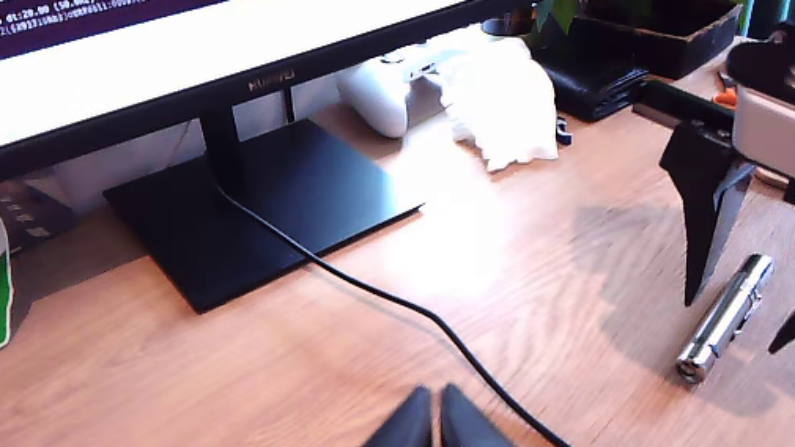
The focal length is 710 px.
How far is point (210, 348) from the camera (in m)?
0.424
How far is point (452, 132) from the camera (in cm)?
59.9
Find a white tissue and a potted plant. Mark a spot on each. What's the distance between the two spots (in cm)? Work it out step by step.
White tissue: at (496, 92), depth ≈ 58.2 cm
Potted plant: at (663, 14), depth ≈ 75.7 cm
Offset across the image ≈ 23.0 cm
Depth offset = 75.7 − 58.2 = 17.5 cm
Distance = √(offset across the image² + depth offset²) = √(23.0² + 17.5²) = 28.9 cm
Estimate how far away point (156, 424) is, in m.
0.379
